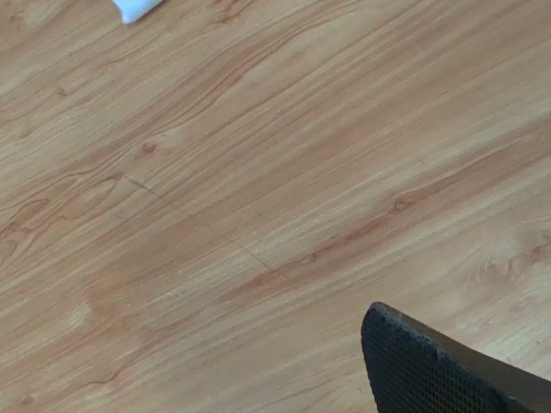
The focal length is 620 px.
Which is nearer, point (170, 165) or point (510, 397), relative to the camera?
point (510, 397)

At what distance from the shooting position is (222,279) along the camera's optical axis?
1.204 ft

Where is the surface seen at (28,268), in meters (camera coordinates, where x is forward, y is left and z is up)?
(0.397, 0.168, -0.042)

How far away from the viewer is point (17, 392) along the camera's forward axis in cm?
38.0

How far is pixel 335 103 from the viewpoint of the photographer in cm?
37.4

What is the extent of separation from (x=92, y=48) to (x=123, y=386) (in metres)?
0.232

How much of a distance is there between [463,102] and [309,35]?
0.325ft

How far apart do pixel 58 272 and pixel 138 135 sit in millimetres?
105

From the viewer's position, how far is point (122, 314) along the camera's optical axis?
0.375 metres

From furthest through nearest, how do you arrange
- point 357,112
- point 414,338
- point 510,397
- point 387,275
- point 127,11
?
point 127,11, point 357,112, point 387,275, point 414,338, point 510,397

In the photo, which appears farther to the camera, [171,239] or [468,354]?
[171,239]

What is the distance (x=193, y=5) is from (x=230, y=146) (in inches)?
4.05

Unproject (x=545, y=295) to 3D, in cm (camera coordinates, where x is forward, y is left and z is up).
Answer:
(33.0, -13.4, -4.5)

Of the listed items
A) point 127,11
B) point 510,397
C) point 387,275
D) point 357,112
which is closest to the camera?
point 510,397

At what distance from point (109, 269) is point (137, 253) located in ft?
0.071

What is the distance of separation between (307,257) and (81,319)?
0.151 meters

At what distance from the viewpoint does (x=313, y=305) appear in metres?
0.352

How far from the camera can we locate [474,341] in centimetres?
33.1

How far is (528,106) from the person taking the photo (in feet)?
1.151

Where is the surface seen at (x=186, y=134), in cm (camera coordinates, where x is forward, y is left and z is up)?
(39.1, 5.8, 4.6)

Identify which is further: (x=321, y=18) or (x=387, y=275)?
(x=321, y=18)

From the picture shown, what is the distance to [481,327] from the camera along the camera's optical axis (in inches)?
13.08

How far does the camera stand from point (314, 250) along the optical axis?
14.12 inches
